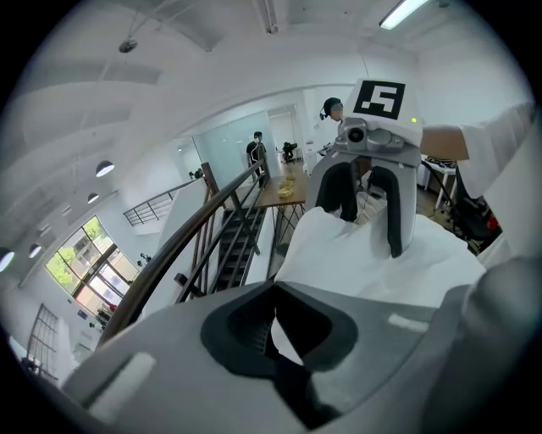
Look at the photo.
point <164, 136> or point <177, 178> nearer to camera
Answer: point <164, 136>
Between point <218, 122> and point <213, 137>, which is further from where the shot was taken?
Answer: point <213, 137>
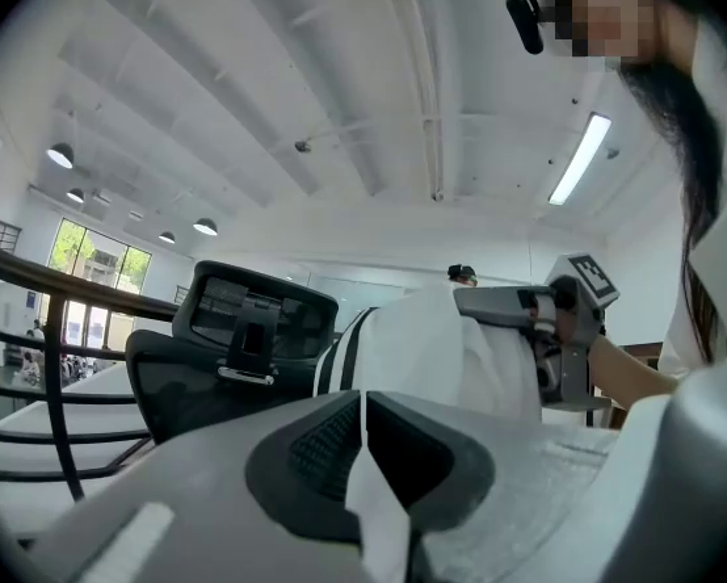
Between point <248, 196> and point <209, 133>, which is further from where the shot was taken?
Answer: point <248, 196>
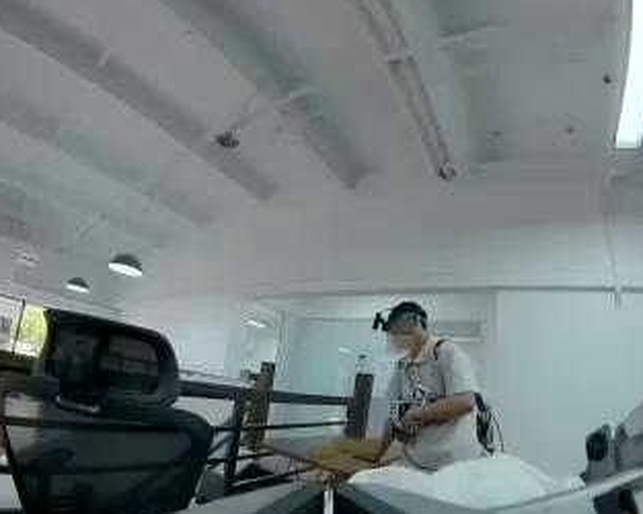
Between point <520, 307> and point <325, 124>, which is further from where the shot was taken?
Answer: point <325, 124>
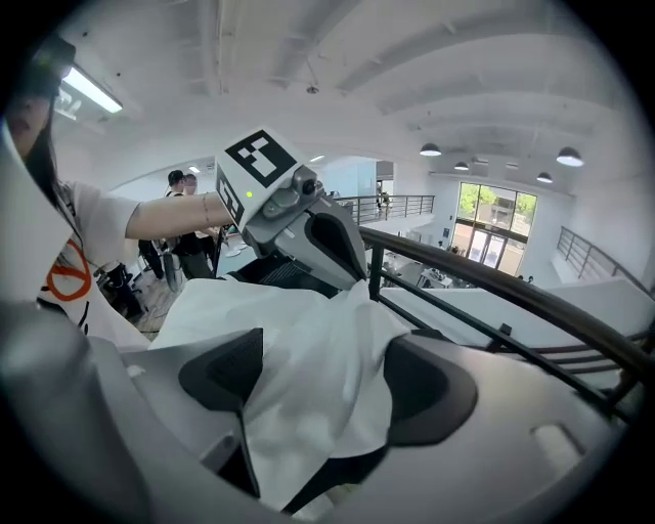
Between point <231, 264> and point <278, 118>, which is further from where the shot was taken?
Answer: point <278, 118>
